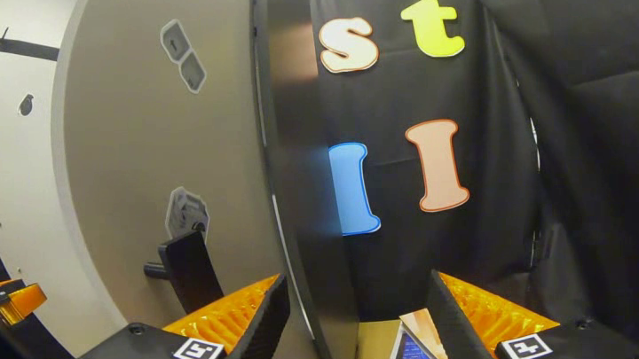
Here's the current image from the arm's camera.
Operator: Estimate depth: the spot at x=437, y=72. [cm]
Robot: About 78.6 cm.
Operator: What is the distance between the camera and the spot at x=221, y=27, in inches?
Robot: About 9.2 in.
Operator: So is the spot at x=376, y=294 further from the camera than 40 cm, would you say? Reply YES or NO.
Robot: YES.
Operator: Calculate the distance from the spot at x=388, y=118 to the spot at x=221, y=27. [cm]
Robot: About 65.1 cm.
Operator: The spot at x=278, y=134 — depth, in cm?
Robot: About 31.5 cm.
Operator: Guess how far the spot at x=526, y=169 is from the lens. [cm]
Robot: About 69.3 cm.
